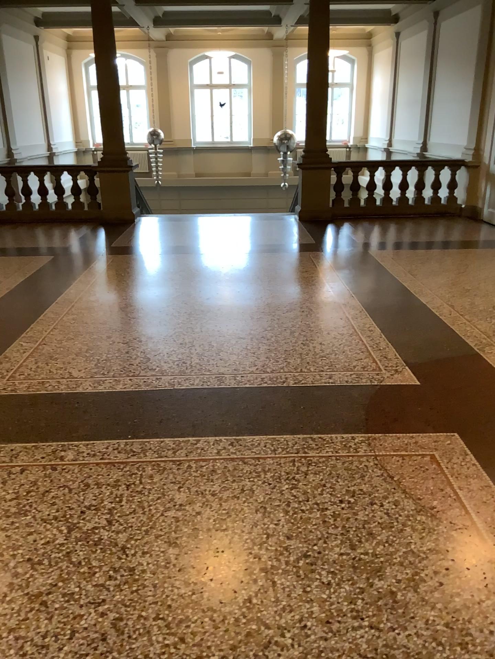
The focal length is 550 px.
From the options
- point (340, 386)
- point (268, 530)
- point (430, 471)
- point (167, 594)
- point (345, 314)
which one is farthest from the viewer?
point (345, 314)

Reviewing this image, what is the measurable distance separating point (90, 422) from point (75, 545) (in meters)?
0.93

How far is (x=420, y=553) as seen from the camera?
2014 millimetres

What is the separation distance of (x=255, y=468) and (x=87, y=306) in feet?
9.20

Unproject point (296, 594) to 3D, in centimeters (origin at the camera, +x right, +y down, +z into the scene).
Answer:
(17, 92, 184)

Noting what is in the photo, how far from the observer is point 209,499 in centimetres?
233

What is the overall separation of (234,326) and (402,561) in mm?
2552

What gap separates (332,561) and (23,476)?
1427 mm

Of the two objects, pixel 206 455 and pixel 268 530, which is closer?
pixel 268 530

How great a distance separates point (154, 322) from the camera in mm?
4430

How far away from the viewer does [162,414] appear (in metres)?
3.00

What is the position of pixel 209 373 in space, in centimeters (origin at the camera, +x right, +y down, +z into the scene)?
(-24, 33, 351)

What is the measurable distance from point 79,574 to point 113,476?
572 millimetres

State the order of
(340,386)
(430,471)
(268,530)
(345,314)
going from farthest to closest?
1. (345,314)
2. (340,386)
3. (430,471)
4. (268,530)

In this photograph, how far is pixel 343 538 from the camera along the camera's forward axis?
2.09 meters

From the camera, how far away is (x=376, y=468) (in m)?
2.52

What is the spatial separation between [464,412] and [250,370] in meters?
1.30

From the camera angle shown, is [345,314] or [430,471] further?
[345,314]

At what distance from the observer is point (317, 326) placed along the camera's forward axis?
14.0ft

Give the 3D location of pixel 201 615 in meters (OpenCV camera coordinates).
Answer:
(-0.15, 0.95, 1.77)

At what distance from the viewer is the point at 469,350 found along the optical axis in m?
3.81

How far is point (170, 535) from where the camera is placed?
2117mm
